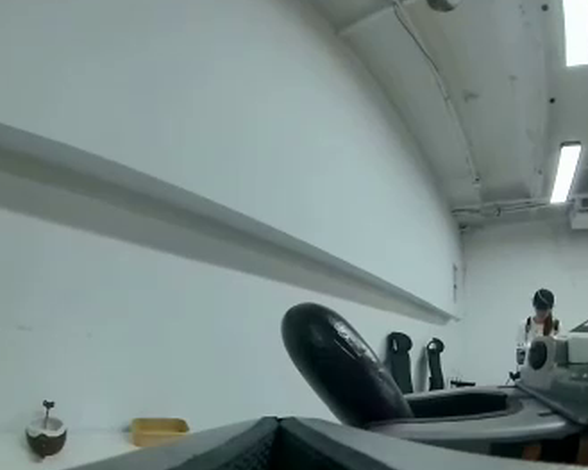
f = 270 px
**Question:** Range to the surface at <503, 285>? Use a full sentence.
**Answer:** The camera sees the surface at <503, 285> at a depth of 394.2 cm.

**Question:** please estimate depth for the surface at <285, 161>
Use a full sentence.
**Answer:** In this image, the depth of the surface at <285, 161> is roughly 114.3 cm.

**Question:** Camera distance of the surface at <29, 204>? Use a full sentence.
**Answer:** The surface at <29, 204> lies at roughly 54.7 cm from the camera.

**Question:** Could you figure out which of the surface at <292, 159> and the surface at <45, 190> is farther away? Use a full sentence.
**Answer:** When the surface at <292, 159> and the surface at <45, 190> are compared by camera distance, the farther is the surface at <292, 159>.

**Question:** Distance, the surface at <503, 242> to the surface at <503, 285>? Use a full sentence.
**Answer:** Measured point to point, the surface at <503, 242> and the surface at <503, 285> are 75.7 cm apart.

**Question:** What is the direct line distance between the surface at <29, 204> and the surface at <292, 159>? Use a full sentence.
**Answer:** Going straight from the surface at <29, 204> to the surface at <292, 159> covers 96.5 cm.

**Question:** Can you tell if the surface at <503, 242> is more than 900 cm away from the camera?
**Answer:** No.

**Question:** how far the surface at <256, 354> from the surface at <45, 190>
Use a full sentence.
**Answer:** The vector from the surface at <256, 354> to the surface at <45, 190> has a length of 94.6 cm.

